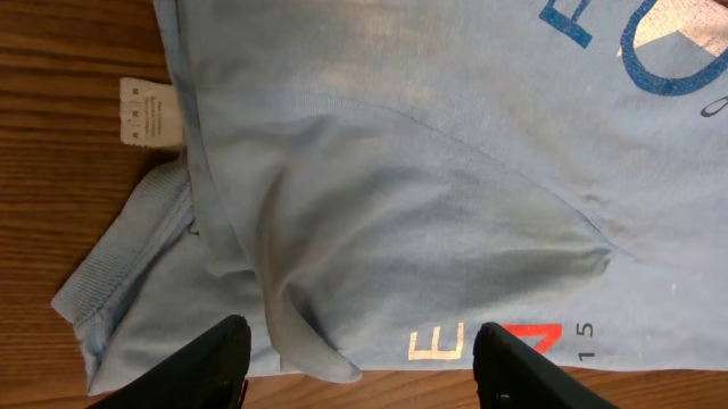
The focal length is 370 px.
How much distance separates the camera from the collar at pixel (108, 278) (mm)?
166mm.

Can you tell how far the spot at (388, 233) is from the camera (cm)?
Estimated at 18.2cm.

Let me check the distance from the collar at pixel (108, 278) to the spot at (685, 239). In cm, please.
Around 32.0cm, point to point.

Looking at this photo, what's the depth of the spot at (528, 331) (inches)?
I'd say 9.1in.

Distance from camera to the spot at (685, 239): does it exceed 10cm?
yes

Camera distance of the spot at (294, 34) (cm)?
Looks like 14.3cm.

